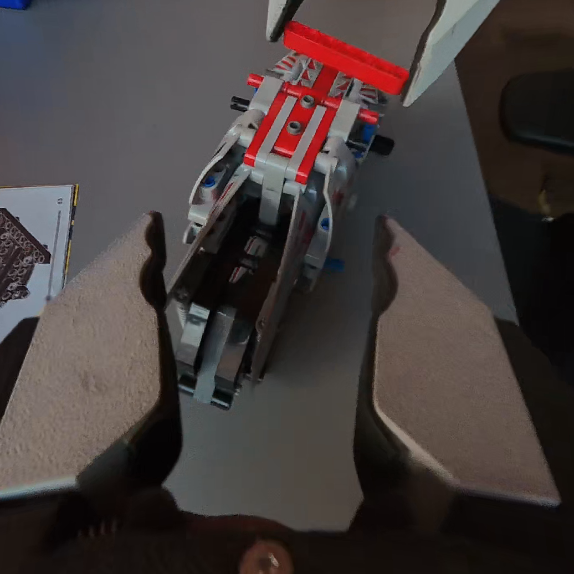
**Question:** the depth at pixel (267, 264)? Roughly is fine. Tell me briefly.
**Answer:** In this image, the depth of pixel (267, 264) is roughly 18 cm.

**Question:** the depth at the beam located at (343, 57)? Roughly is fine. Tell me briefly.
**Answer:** In this image, the depth of the beam located at (343, 57) is roughly 17 cm.

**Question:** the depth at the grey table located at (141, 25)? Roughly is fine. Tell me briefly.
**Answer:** In this image, the depth of the grey table located at (141, 25) is roughly 31 cm.

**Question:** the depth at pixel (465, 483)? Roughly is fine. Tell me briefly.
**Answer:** In this image, the depth of pixel (465, 483) is roughly 7 cm.

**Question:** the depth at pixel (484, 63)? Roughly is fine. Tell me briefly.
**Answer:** In this image, the depth of pixel (484, 63) is roughly 131 cm.

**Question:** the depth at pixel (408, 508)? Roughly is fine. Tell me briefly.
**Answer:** In this image, the depth of pixel (408, 508) is roughly 7 cm.

